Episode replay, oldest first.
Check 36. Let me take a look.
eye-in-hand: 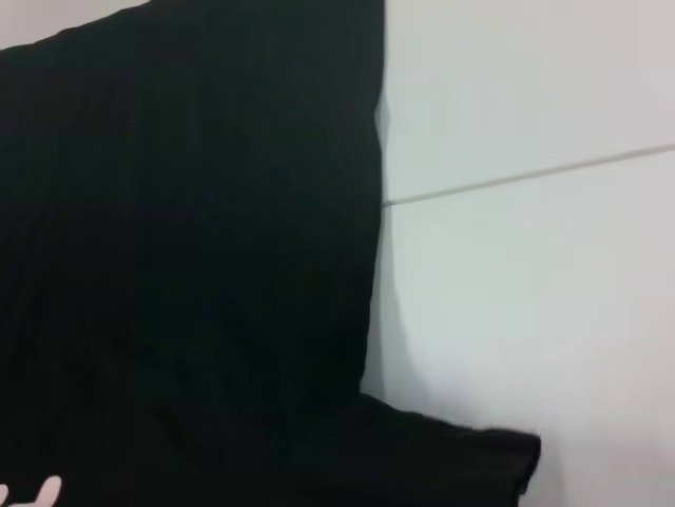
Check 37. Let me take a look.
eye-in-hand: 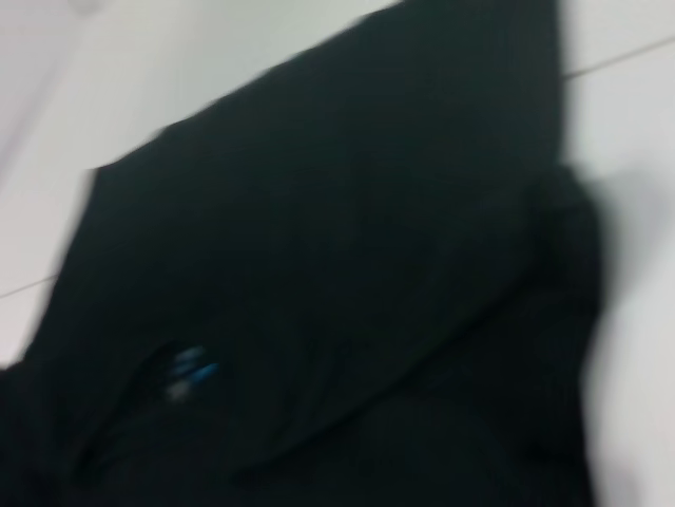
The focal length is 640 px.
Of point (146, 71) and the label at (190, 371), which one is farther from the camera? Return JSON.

{"estimate": "point (146, 71)"}

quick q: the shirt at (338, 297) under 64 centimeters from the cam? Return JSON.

{"estimate": true}

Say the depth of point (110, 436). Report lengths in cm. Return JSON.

{"estimate_cm": 46}

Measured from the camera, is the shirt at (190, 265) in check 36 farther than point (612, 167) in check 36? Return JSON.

{"estimate": true}

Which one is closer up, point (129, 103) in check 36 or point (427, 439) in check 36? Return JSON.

{"estimate": "point (427, 439) in check 36"}

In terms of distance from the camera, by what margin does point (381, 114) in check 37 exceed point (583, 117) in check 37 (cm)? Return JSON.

{"estimate_cm": 11}

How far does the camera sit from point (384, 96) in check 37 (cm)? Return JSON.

{"estimate_cm": 47}

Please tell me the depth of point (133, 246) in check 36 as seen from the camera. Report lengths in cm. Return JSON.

{"estimate_cm": 44}

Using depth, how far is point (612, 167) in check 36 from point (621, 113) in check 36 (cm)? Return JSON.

{"estimate_cm": 4}

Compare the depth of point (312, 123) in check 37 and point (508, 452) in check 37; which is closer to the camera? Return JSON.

{"estimate": "point (508, 452) in check 37"}

